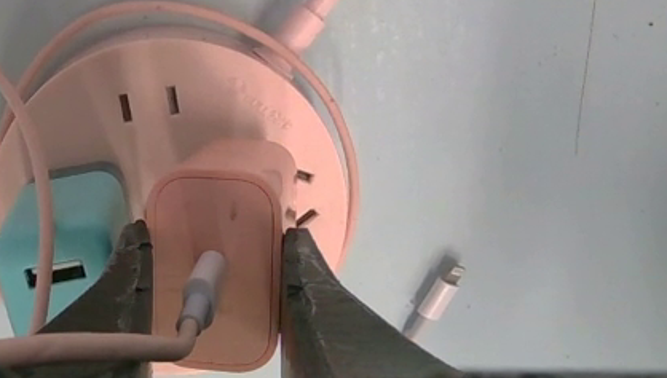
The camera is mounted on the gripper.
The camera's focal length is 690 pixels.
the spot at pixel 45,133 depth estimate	17 centimeters
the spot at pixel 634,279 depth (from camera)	26 centimeters
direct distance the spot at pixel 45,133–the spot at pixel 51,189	3 centimeters
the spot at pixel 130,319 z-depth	9 centimeters
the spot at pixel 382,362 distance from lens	8 centimeters
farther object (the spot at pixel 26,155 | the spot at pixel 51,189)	the spot at pixel 26,155
